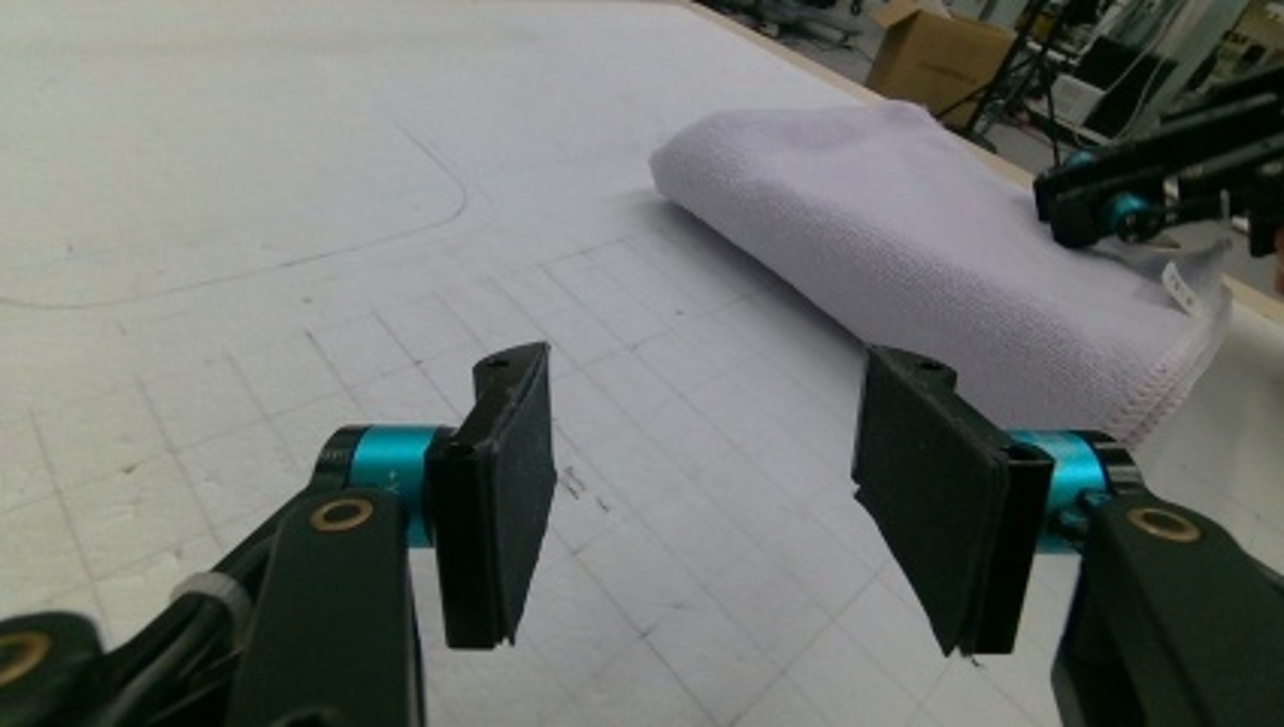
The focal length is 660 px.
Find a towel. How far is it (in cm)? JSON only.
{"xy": [843, 189], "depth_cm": 25.2}
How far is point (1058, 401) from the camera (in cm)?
19.0
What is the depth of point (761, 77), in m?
0.464
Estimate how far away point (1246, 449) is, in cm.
25.1
